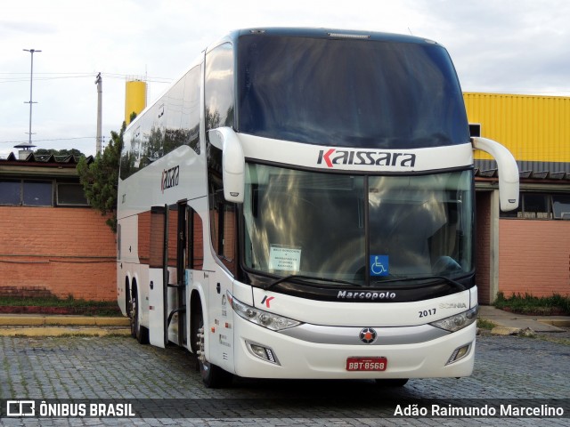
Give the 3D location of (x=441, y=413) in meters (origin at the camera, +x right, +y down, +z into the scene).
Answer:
(1.62, 2.08, 9.80)

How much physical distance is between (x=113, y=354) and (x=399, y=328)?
6963mm

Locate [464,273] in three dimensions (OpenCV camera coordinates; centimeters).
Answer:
(190, 64, 999)

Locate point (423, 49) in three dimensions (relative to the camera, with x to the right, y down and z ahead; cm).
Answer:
(157, -187, 1070)

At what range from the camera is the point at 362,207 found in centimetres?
978

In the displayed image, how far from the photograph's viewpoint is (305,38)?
34.6 ft

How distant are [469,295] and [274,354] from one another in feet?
7.21

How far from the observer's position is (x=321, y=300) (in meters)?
9.42

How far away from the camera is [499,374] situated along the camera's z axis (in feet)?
43.9

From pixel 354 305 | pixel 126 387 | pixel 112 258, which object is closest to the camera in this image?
pixel 354 305

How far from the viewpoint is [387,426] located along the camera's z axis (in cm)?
893

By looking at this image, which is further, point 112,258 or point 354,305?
point 112,258

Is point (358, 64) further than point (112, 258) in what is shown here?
No

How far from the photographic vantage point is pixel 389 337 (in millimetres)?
9492

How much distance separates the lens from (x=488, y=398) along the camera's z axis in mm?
10906

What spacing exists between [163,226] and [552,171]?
965 inches

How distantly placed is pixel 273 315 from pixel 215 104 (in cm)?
291

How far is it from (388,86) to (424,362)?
9.85 feet

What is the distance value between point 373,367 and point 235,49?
375 centimetres

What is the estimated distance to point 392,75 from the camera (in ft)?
34.1

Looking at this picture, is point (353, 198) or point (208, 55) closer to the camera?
point (353, 198)

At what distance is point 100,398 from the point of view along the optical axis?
1030 centimetres

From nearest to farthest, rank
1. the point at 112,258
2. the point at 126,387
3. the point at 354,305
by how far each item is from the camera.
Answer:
the point at 354,305 → the point at 126,387 → the point at 112,258
